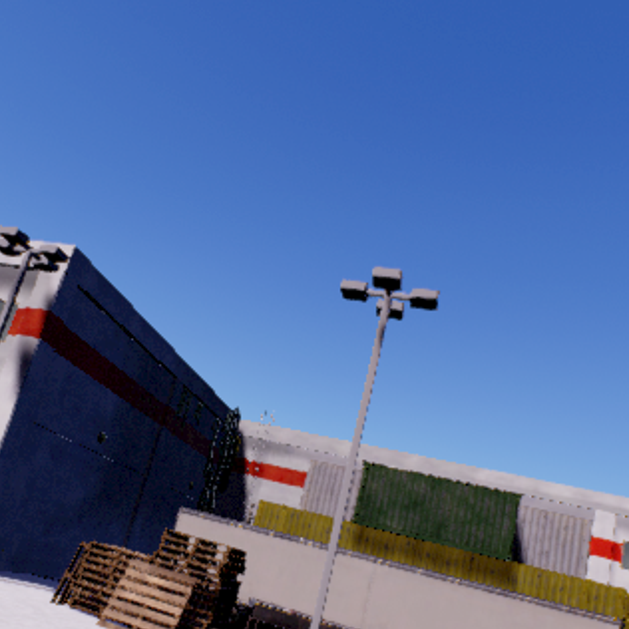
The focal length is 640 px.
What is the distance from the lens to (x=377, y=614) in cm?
2125

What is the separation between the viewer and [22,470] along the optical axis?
2002cm

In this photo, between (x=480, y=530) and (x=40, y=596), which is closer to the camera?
(x=40, y=596)

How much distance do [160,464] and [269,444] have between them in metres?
10.8

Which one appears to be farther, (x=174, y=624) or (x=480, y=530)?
(x=480, y=530)

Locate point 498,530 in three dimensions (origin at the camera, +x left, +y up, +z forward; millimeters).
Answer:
(-7301, -8863, 26036)

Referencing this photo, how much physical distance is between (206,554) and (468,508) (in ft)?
44.3

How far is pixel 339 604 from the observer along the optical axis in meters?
21.5

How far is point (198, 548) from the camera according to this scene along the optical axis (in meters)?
16.2

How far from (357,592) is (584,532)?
1174cm

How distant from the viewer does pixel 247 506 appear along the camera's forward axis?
1510 inches

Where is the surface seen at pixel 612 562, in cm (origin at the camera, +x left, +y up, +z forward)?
(-1557, -1336, 3480)

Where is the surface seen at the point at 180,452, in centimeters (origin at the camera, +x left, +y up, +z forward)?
(722, -749, 3270)

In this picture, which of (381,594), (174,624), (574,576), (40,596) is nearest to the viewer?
(174,624)

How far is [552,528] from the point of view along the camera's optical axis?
2818cm

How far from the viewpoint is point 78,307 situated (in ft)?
73.0

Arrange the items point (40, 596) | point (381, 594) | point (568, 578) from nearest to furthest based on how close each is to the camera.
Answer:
point (40, 596), point (381, 594), point (568, 578)

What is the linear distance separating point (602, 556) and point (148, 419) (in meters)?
25.0

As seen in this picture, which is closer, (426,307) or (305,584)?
(426,307)

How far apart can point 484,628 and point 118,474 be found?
15.6 meters

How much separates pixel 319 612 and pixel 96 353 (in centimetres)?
1407

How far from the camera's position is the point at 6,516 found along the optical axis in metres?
19.4

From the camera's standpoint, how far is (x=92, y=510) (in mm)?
24683
